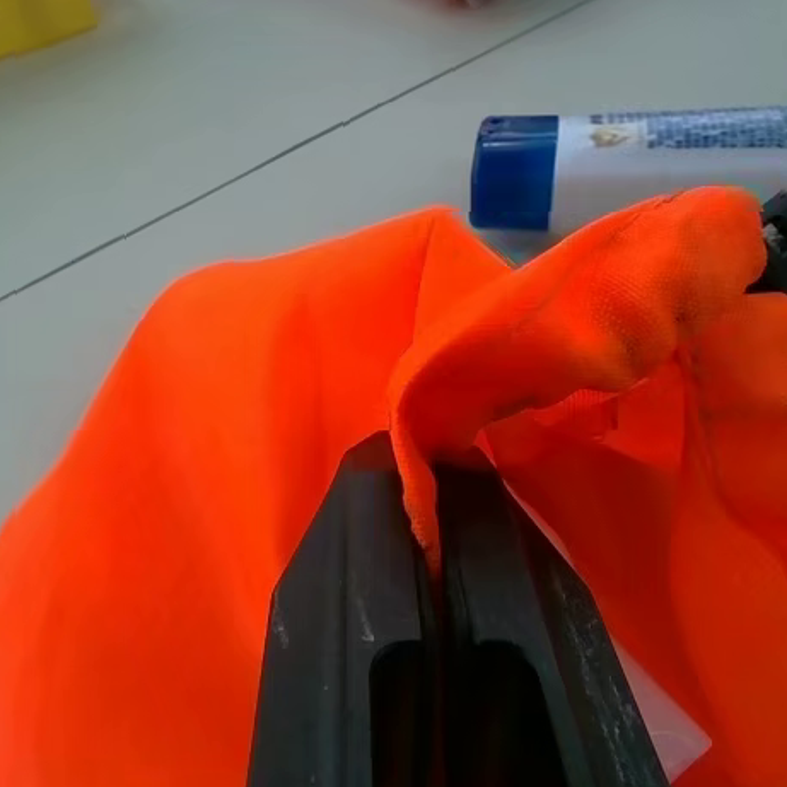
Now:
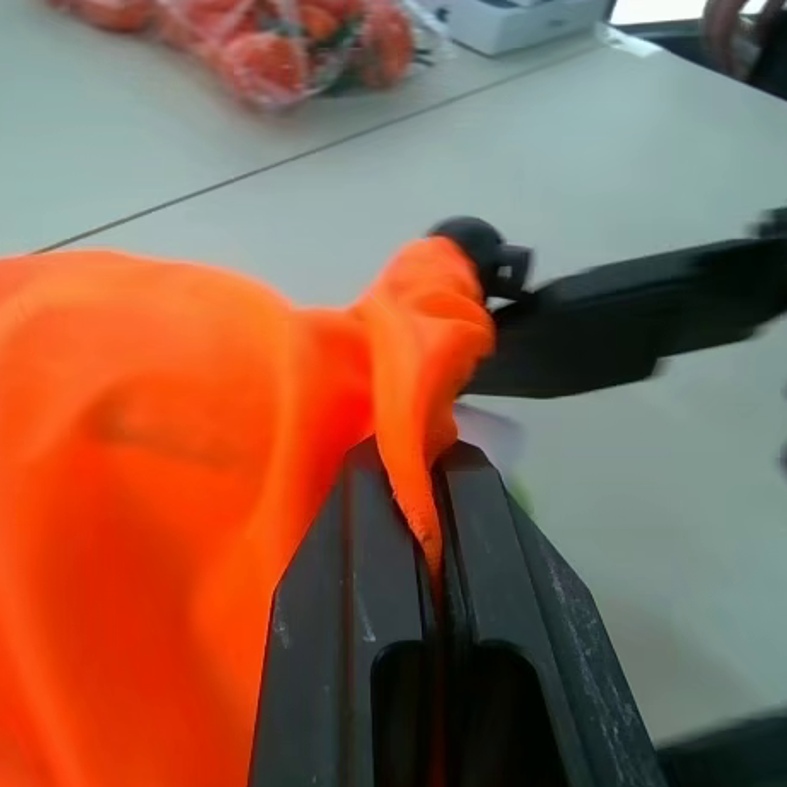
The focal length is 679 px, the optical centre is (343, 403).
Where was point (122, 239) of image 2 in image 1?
[342, 140]
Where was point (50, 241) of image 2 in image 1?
[276, 151]
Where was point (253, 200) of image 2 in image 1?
[466, 88]
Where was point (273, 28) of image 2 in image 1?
out of view
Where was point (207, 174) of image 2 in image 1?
[416, 72]
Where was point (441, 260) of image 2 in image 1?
moved
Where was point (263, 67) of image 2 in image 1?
out of view
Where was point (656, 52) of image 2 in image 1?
out of view
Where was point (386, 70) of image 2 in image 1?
out of view
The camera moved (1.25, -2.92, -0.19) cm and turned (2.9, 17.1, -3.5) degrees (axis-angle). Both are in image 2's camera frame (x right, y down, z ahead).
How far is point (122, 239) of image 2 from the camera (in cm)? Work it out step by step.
In image 1: (342, 140)
Lens distortion: small
With the camera's turn undone = (342, 140) rotated by (-2.9, -17.1, 3.5) degrees = (151, 163)
Disparity in y = 163 - 239 = -76 px
Pixels from centre = 163 - 403 = -240 px
Depth = (focal length · move down - pixels from centre · move ahead) / disparity = (679 · (-2.92) - (-240) · (-0.19)) / (-76) = (-1982.68 - 45.6) / (-76) = -2028.28 / (-76) = 26.7 cm
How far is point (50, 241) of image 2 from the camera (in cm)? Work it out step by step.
In image 1: (276, 151)
Lens distortion: small
With the camera's turn undone = (276, 151) rotated by (-2.9, -17.1, 3.5) degrees = (78, 162)
Disparity in y = 162 - 241 = -79 px
Pixels from centre = 162 - 403 = -241 px
Depth = (focal length · move down - pixels from centre · move ahead) / disparity = (679 · (-2.92) - (-241) · (-0.19)) / (-79) = (-1982.68 - 45.79) / (-79) = -2028.47 / (-79) = 25.7 cm
